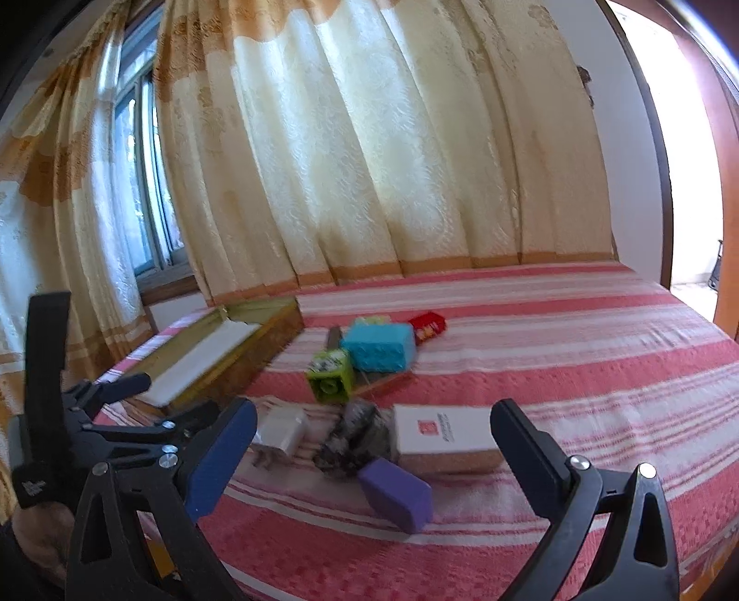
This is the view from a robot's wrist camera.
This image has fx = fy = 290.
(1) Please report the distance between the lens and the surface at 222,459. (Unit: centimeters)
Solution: 7.4
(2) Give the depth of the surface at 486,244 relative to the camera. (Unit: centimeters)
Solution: 54.8
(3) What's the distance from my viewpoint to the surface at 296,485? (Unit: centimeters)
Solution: 17.9
